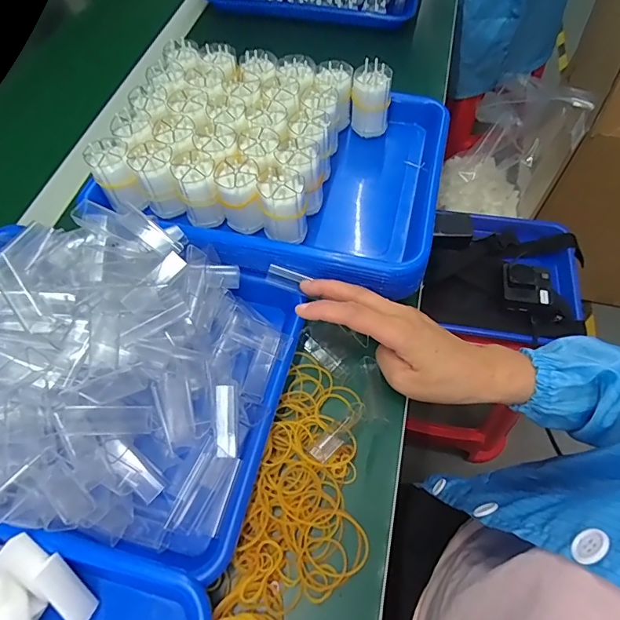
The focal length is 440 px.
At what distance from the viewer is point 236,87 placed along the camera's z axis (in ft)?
1.430

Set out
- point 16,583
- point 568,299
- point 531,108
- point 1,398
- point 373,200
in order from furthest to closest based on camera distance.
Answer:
point 531,108 > point 568,299 > point 373,200 > point 1,398 > point 16,583

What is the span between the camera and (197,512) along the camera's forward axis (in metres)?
0.318

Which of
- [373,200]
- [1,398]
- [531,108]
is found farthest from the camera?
[531,108]

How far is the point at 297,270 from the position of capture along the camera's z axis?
1.283 ft

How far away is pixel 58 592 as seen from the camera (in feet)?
0.907

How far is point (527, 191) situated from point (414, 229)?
37.00 inches

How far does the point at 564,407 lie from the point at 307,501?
0.206m

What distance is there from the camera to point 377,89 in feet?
1.452

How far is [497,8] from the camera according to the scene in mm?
1082

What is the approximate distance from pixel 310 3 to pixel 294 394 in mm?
604

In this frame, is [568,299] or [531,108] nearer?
[568,299]

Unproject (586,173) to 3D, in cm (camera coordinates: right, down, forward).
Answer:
(59.6, -29.5, 94.4)

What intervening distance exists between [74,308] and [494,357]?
318 millimetres

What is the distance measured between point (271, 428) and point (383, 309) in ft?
0.421

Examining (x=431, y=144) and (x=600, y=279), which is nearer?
(x=431, y=144)

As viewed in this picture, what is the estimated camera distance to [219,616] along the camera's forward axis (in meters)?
0.279

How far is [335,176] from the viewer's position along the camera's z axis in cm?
46.3

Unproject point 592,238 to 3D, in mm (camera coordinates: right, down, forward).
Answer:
(708, -180, 1101)

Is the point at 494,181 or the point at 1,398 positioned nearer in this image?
the point at 1,398

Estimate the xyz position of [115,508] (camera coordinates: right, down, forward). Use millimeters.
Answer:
(-135, 138, 305)

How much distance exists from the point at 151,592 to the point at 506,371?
0.970 feet

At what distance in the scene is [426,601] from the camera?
0.420 m
